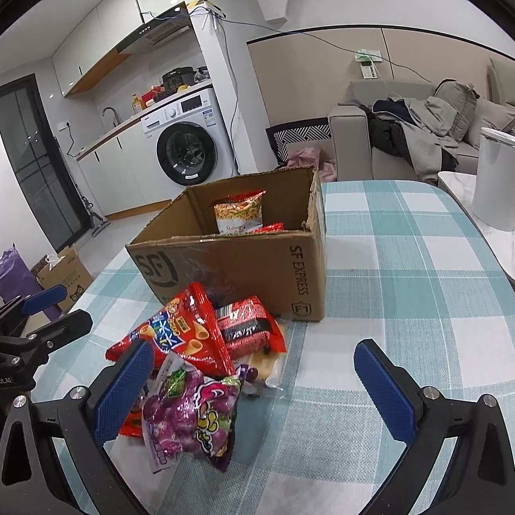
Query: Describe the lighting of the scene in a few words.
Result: Bright, fairly even indoor light
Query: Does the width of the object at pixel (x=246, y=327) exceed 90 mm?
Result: no
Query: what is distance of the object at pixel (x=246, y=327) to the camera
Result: 206 mm
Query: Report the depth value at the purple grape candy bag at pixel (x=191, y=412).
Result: 143 mm
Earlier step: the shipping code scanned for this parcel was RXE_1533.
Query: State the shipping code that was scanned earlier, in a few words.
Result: RXE_1533
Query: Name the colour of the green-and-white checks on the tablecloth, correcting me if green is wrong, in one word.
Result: Blue
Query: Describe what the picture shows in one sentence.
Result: Robot grippers reach over a checked tablecloth holding an open cardboard box and several colourful snack packets, with a kitchen area and a sofa in the background.
